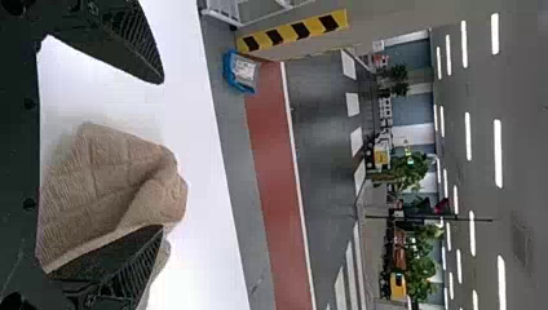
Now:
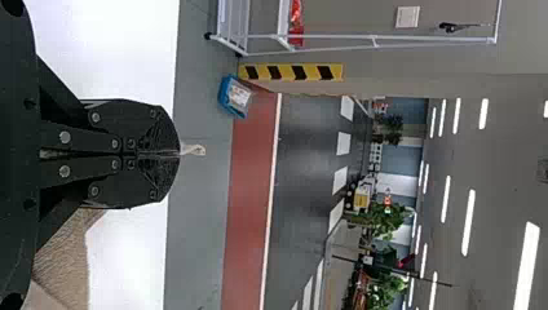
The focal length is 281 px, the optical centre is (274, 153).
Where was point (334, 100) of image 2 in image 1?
[334, 61]
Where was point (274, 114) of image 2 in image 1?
[281, 84]
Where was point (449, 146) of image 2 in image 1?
[461, 83]
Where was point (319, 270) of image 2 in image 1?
[356, 234]
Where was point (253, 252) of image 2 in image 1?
[292, 226]
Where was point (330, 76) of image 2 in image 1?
[334, 26]
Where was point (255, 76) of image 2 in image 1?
[255, 47]
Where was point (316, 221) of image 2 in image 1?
[341, 187]
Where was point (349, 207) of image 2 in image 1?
[371, 166]
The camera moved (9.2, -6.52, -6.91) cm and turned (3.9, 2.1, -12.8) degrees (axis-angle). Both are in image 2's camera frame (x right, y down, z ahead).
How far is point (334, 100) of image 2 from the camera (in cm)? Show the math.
Same point in image 1: (334, 61)
Lens distortion: small
Without the rotation = (334, 61) rotated by (-3.9, -2.1, 12.8) degrees = (339, 96)
Parallax in x = 339 - 334 = 5 px, too small to triangulate
Depth ≈ 563.3 cm
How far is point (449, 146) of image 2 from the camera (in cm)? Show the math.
Same point in image 1: (461, 83)
Lens distortion: small
Without the rotation = (461, 83) rotated by (-3.9, -2.1, 12.8) degrees = (453, 145)
Parallax in x = 453 - 449 = 4 px, too small to triangulate
Depth ≈ 793.6 cm
